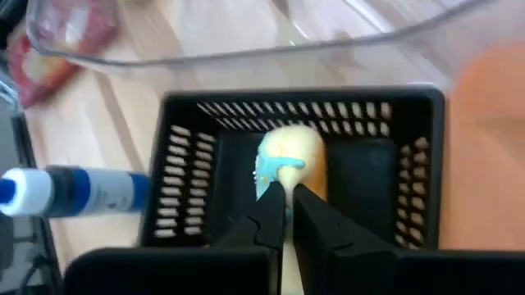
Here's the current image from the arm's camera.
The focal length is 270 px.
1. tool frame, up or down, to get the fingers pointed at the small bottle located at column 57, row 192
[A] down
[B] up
[A] down
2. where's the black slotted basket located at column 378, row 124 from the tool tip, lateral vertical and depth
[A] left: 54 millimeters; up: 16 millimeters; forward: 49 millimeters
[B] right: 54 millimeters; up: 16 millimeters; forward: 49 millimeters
[B] right: 54 millimeters; up: 16 millimeters; forward: 49 millimeters
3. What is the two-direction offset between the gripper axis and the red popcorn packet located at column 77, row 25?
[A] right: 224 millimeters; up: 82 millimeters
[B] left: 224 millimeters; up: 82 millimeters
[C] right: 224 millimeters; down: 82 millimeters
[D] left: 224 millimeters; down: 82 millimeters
[B] left: 224 millimeters; up: 82 millimeters
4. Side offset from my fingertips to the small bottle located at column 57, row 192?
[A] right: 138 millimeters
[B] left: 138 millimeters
[B] left: 138 millimeters
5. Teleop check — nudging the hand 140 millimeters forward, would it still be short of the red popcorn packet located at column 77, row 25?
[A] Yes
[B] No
[A] Yes
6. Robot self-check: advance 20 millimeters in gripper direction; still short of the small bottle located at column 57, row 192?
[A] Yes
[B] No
[A] Yes
